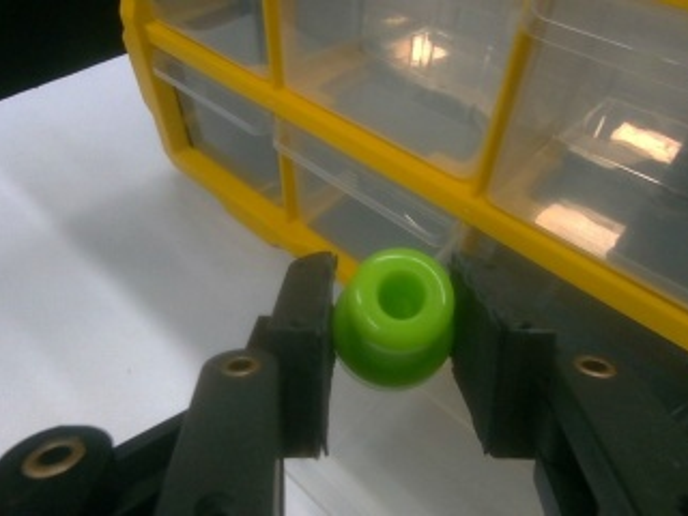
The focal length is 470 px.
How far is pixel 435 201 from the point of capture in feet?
0.671

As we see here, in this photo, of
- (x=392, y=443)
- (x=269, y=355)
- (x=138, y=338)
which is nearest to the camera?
(x=269, y=355)

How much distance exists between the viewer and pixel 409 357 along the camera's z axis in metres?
0.083

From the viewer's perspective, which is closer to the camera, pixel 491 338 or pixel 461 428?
pixel 491 338

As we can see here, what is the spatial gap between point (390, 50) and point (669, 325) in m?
0.144

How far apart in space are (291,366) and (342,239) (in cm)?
21.9

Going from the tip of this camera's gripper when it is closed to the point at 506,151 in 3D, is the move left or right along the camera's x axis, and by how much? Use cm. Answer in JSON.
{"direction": "right", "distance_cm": 5.0}

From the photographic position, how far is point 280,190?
1.015 ft

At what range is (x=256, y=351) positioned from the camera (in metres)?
0.071

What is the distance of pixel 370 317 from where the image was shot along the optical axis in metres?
0.084

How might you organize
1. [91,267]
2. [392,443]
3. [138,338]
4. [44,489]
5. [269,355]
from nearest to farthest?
1. [44,489]
2. [269,355]
3. [392,443]
4. [138,338]
5. [91,267]

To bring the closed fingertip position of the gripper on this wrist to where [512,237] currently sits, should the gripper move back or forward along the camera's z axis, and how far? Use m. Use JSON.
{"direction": "forward", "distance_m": 0.072}

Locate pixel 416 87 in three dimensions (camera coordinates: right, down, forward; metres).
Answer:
(0.029, -0.069, 0.188)

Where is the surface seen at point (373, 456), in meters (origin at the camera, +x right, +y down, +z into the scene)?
(0.015, 0.102, 0.238)

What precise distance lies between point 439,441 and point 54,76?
20.34 inches

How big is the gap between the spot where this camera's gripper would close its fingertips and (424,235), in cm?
10.8

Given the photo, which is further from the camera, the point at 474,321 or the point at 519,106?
the point at 519,106

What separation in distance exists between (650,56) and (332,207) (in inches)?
7.28

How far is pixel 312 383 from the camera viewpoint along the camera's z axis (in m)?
0.073

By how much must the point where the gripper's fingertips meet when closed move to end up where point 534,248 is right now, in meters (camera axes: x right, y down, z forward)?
(0.063, -0.010, 0.067)

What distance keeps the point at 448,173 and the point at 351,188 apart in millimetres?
52

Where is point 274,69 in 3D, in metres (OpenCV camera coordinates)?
(-0.035, -0.094, 0.234)

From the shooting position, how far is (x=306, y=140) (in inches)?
9.56

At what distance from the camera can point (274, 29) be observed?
0.715 feet

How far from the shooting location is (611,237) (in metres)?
0.161
